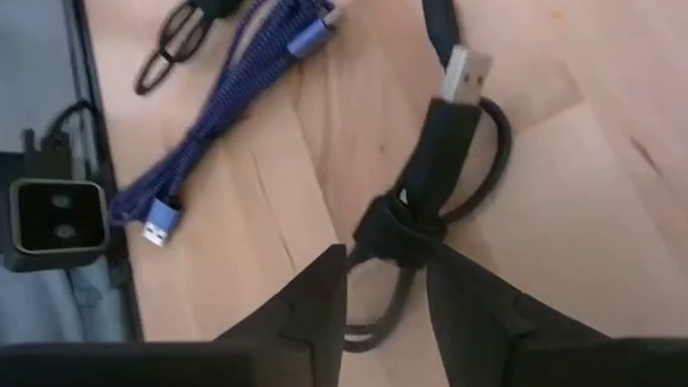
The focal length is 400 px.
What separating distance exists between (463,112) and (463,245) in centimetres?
4.3

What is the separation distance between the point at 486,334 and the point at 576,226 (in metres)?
0.05

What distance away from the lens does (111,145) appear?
258mm

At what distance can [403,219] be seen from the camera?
0.11 metres

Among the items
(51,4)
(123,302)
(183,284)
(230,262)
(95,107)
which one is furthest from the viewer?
(51,4)

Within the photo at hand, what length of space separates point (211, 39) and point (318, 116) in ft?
0.28

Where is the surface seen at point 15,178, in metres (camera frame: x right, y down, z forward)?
(-0.178, -0.008, 0.216)

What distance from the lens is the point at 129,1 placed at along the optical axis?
0.25 m

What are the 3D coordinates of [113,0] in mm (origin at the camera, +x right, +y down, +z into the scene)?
(-155, -130, 267)

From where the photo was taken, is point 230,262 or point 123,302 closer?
point 230,262

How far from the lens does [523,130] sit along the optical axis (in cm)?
11.2

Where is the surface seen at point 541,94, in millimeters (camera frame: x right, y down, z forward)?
(56, -28, 110)

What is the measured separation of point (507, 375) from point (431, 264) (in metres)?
0.04

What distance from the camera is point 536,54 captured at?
0.11m

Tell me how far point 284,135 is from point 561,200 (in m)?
0.11

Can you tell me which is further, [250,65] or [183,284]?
[183,284]

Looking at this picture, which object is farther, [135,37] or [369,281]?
[135,37]

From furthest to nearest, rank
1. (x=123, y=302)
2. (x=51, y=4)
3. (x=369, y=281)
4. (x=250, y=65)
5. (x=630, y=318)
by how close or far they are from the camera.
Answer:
(x=51, y=4) → (x=123, y=302) → (x=250, y=65) → (x=369, y=281) → (x=630, y=318)

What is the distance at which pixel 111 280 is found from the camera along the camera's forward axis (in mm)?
244

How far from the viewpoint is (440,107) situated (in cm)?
9.8

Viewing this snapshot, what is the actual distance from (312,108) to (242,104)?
34 millimetres

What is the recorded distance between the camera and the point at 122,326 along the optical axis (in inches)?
9.23

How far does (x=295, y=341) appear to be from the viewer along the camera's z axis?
0.06m
